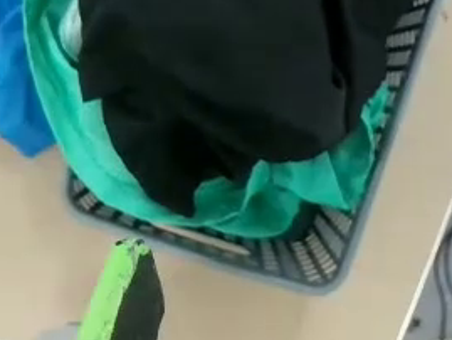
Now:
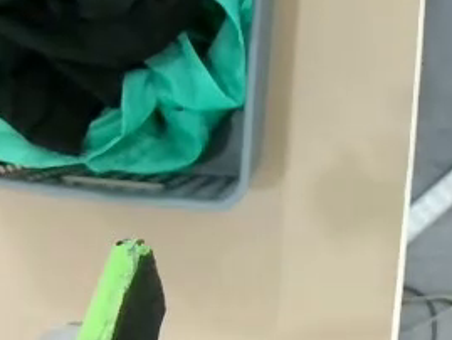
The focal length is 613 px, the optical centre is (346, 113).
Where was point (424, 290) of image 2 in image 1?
hidden
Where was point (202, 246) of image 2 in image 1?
[238, 289]
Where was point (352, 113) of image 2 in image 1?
[397, 206]
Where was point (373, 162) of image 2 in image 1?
[403, 250]
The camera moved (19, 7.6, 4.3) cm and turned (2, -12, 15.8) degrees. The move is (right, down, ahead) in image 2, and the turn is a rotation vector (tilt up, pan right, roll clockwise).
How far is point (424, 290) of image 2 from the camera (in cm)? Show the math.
Match in image 1: hidden, so can't triangulate
Estimated depth ≈ 142.5 cm
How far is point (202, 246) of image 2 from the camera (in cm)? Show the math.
Match in image 1: (238, 289)
Lens distortion: too large to triangulate
Estimated depth ≈ 51.3 cm
